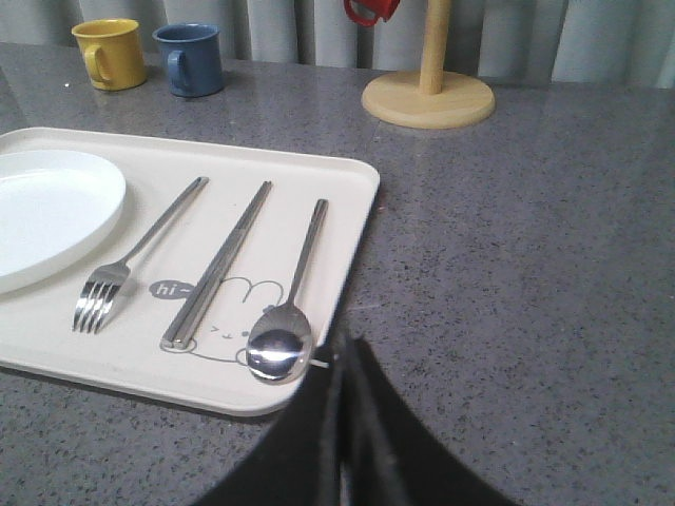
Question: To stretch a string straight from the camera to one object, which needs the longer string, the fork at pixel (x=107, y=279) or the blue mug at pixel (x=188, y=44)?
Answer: the blue mug

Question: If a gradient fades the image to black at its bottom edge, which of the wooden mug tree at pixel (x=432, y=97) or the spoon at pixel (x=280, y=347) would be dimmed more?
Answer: the spoon

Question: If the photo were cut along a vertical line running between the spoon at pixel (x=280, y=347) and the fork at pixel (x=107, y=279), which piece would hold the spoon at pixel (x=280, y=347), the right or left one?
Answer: right

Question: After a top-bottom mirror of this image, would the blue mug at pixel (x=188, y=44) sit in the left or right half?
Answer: left

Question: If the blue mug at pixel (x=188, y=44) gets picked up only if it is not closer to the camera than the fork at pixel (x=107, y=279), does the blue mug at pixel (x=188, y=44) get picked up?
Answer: yes

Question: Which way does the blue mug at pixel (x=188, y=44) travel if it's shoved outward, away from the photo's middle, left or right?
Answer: left

